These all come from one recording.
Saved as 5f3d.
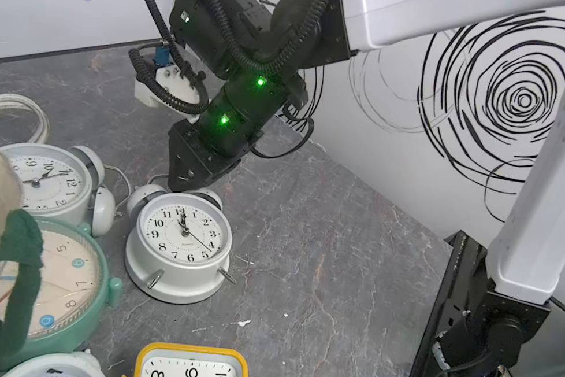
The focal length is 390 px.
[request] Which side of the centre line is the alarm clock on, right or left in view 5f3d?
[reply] left
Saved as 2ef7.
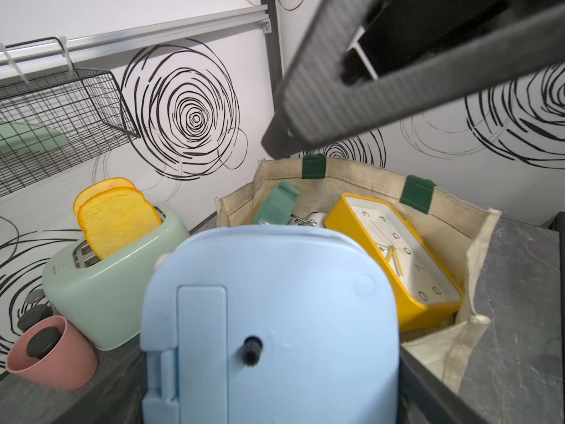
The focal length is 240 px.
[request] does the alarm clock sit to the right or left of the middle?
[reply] right
